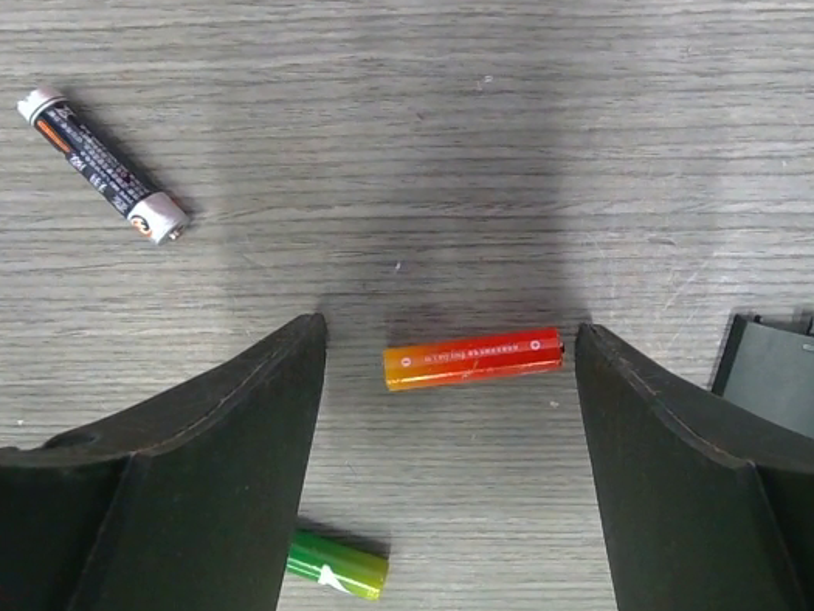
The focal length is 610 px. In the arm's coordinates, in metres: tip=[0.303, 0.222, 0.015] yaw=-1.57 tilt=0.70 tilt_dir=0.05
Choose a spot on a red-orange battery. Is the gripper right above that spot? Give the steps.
Red-orange battery: at (535, 351)
Where the gripper would land: (448, 334)
Error right in the image ≈ 0.020 m
Error up in the image ≈ -0.002 m
Image right, in the arm's axes = (cos(yaw), sin(yaw)) = (cos(-1.57), sin(-1.57)) = (0.001, -1.000)
Image up, in the arm's axes = (-sin(yaw), cos(yaw)) = (1.000, 0.001)
Move = error right × image right + error up × image up = 0.020 × (0.001, -1.000) + (-0.002) × (1.000, 0.001) = (-0.002, -0.020) m
Goal = tip + move = (0.303, 0.222) + (-0.002, -0.020) = (0.301, 0.202) m
Distance to move = √((-0.002)² + (-0.020)²) = 0.02010 m
Lined up (within 0.02 m)? 0.02010 ≥ 0.02, so no
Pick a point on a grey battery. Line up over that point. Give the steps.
Grey battery: at (127, 191)
Where the gripper would land: (448, 334)
Error right in the image ≈ -0.072 m
Error up in the image ≈ 0.035 m
Image right, in the arm's axes = (cos(yaw), sin(yaw)) = (cos(-1.57), sin(-1.57)) = (0.001, -1.000)
Image up, in the arm's axes = (-sin(yaw), cos(yaw)) = (1.000, 0.001)
Move = error right × image right + error up × image up = -0.072 × (0.001, -1.000) + 0.035 × (1.000, 0.001) = (0.035, 0.072) m
Goal = tip + move = (0.303, 0.222) + (0.035, 0.072) = (0.338, 0.294) m
Distance to move = √(0.035² + 0.072²) = 0.080 m
Lined up already (within 0.02 m)? 0.080 ≥ 0.02, so no
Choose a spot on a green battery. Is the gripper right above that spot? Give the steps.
Green battery: at (321, 560)
Where the gripper would land: (448, 334)
Error right in the image ≈ -0.032 m
Error up in the image ≈ -0.059 m
Image right, in the arm's axes = (cos(yaw), sin(yaw)) = (cos(-1.57), sin(-1.57)) = (0.001, -1.000)
Image up, in the arm's axes = (-sin(yaw), cos(yaw)) = (1.000, 0.001)
Move = error right × image right + error up × image up = -0.032 × (0.001, -1.000) + (-0.059) × (1.000, 0.001) = (-0.059, 0.032) m
Goal = tip + move = (0.303, 0.222) + (-0.059, 0.032) = (0.244, 0.254) m
Distance to move = √((-0.059)² + 0.032²) = 0.067 m
Lined up (within 0.02 m)? 0.067 ≥ 0.02, so no
